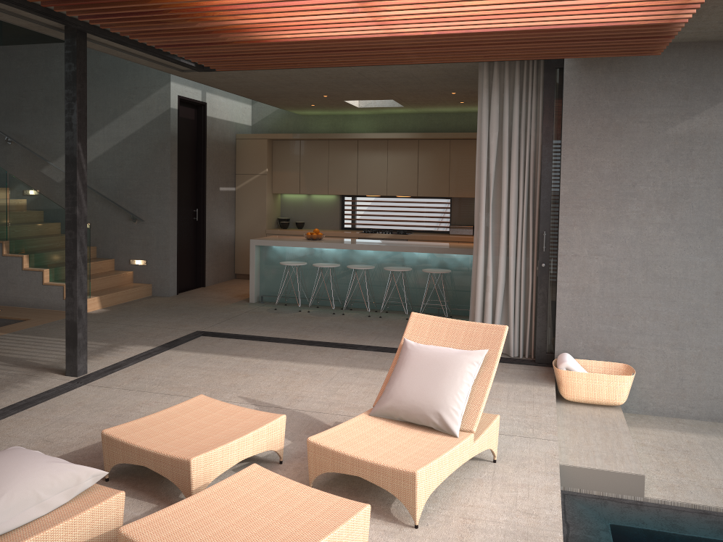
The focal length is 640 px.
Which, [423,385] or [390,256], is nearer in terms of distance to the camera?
[423,385]

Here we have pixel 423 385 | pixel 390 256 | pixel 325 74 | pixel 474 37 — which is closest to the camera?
pixel 423 385

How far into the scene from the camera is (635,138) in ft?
18.2

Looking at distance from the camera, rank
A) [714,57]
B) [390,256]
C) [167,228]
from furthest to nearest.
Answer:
[167,228], [390,256], [714,57]

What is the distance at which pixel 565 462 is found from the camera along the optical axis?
443 cm

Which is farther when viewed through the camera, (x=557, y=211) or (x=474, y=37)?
(x=557, y=211)

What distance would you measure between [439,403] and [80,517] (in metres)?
1.92

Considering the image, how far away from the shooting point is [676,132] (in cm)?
545

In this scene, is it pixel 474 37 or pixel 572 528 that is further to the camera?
pixel 474 37

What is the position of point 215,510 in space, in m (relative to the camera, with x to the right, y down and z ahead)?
(-0.63, 1.02, 2.84)

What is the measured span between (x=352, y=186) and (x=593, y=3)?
7.38 m

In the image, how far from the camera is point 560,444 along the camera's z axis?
4.73m

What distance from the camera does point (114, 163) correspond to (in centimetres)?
952

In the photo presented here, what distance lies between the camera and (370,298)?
8828 mm

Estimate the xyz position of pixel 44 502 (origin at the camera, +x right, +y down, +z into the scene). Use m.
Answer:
(-1.33, 0.96, 2.77)

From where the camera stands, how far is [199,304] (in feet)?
29.3

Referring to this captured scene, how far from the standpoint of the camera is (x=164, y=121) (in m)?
9.20

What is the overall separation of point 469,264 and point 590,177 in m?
2.89

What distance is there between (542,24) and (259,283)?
238 inches

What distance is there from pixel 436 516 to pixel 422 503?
6.8 inches

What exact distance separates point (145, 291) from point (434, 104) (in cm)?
513

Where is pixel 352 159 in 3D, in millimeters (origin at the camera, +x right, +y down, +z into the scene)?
(-149, -1901, 10834)

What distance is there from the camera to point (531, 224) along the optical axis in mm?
6220
